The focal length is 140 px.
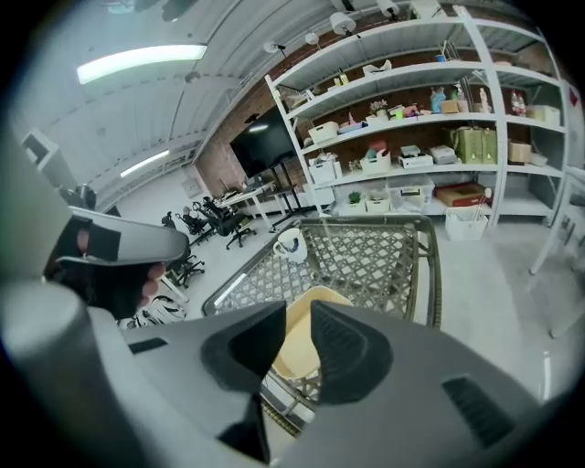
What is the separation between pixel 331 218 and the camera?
60.8 centimetres

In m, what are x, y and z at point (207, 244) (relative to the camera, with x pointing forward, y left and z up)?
(3.378, 2.447, -0.332)

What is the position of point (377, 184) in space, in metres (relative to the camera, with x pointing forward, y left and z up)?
(1.649, -1.079, 0.648)

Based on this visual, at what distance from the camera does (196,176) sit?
4.160 metres

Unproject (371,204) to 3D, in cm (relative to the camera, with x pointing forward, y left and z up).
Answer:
(132.5, -77.1, 29.3)

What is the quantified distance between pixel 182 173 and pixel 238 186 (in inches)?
101.53

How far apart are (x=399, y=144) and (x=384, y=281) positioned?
183.3 cm

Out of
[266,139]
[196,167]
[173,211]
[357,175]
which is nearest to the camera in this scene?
[357,175]

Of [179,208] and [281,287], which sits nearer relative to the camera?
[281,287]

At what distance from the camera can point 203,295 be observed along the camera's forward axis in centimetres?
157.6

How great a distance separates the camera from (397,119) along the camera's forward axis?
31.24 inches

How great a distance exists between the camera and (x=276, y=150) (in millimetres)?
1736

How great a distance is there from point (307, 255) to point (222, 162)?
3.884 m

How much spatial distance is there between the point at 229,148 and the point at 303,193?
2.112 metres

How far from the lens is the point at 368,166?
1.096 m

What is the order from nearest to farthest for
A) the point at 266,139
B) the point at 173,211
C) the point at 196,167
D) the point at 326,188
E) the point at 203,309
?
the point at 203,309, the point at 266,139, the point at 326,188, the point at 173,211, the point at 196,167

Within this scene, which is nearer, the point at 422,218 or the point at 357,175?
the point at 422,218

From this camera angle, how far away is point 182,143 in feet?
8.292

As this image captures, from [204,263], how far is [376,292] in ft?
9.709

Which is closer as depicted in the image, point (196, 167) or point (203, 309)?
point (203, 309)

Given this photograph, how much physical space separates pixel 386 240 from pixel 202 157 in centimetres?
515.8

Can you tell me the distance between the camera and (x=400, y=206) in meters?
1.120

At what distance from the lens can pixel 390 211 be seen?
3.982 ft
